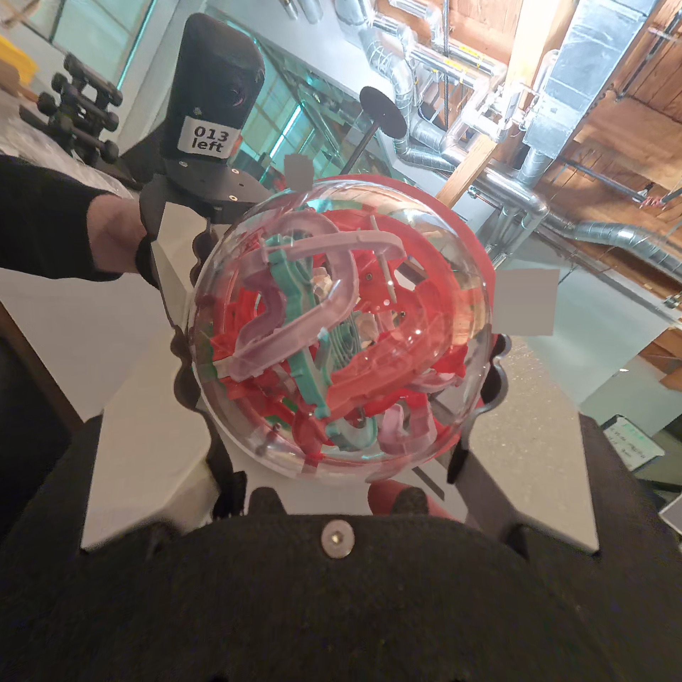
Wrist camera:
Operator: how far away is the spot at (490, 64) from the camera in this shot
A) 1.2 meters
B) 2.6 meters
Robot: B
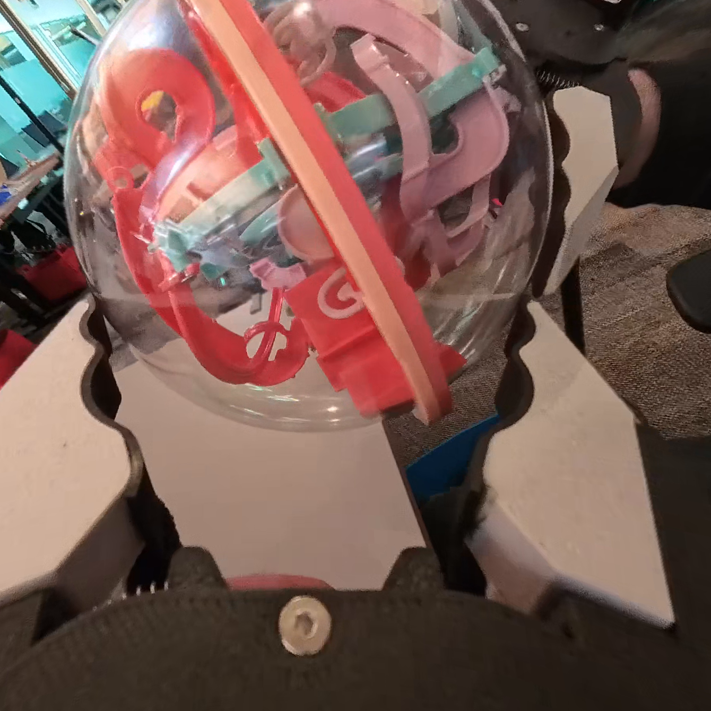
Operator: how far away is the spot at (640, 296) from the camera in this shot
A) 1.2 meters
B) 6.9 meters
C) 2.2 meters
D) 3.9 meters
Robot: A
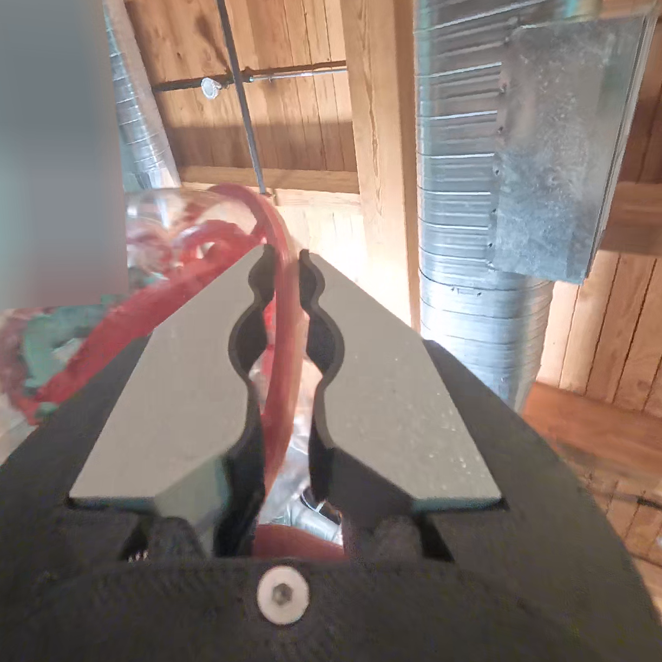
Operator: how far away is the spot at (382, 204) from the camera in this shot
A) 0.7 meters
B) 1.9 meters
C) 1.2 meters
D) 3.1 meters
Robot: B
